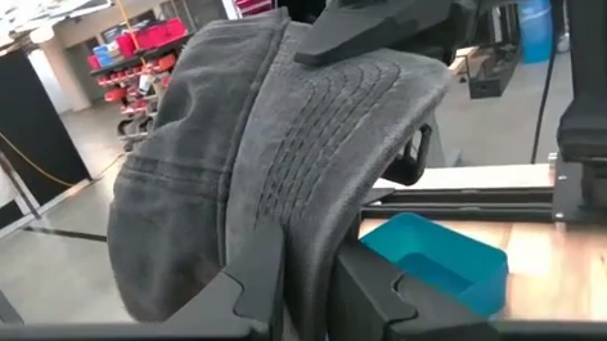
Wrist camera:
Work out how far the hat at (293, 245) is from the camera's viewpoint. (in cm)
approx. 9.7 centimetres
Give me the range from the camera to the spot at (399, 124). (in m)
approx. 0.098 metres
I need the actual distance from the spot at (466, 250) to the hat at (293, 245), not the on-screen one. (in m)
approx. 0.514 metres
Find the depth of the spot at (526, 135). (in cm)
approx. 272.5 centimetres
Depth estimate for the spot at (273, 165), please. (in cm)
approx. 11.0 centimetres
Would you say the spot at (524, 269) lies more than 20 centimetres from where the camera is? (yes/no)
yes
